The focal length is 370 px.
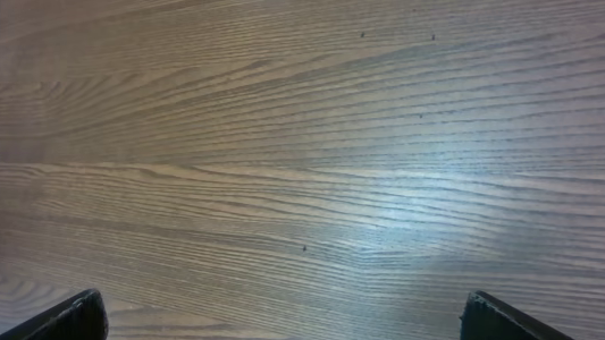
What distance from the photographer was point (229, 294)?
1.230 feet

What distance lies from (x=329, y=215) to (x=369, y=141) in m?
0.081

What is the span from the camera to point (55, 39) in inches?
21.00

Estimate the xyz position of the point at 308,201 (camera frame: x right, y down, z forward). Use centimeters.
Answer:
(0.5, 3.1, 36.4)

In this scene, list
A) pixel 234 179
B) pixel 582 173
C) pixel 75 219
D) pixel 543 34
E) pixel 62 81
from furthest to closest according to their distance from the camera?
pixel 62 81
pixel 75 219
pixel 234 179
pixel 543 34
pixel 582 173

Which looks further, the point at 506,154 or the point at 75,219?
the point at 75,219

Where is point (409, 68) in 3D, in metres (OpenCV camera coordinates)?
(0.100, -0.096, 0.354)

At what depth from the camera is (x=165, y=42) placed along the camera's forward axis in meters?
0.459

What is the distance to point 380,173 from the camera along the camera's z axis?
34.6 cm

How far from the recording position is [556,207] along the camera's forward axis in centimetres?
29.8

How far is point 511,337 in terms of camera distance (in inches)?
3.02

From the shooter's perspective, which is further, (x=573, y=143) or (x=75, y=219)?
(x=75, y=219)

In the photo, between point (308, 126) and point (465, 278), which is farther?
point (308, 126)

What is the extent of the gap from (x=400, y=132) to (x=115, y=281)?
0.365m

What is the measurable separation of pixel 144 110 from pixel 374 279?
0.336 m

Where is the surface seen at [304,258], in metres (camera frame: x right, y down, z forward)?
(0.002, 0.086, 0.356)

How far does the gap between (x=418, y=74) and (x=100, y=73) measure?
0.412 m

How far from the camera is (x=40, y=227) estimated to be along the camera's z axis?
0.480 metres

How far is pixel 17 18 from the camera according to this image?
574 millimetres

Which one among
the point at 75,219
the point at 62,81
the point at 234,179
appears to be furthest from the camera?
the point at 62,81

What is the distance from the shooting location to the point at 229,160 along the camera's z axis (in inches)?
15.77

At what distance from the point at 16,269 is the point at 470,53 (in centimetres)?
61.6

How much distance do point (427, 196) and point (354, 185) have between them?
65 millimetres
